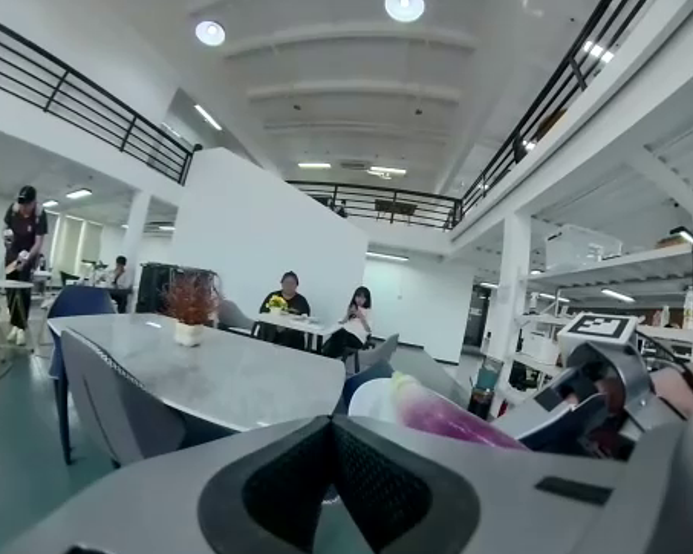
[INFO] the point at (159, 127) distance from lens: 11.7 feet.
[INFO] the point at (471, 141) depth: 15.7 feet.
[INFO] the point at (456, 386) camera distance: 10.9 feet.
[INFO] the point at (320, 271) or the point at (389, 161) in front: The point at (320, 271).
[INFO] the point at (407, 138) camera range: 21.8 feet.
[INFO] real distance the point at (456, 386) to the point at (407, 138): 22.5 feet.
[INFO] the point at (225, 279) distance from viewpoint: 12.7 feet.
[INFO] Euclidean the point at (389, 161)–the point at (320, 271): 20.1 feet.
